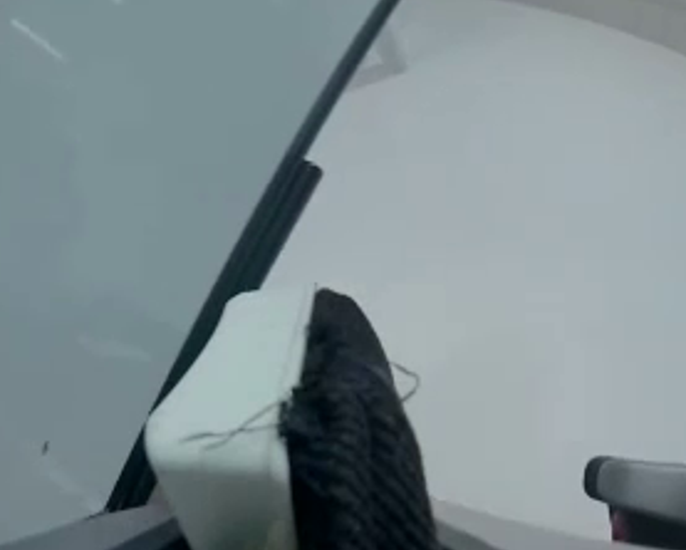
- farther from lens, the spot at [263, 167] or the eraser at [300, 479]: The spot at [263, 167]
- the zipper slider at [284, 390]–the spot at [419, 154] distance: Not visible
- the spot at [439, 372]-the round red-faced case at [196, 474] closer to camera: Not in view
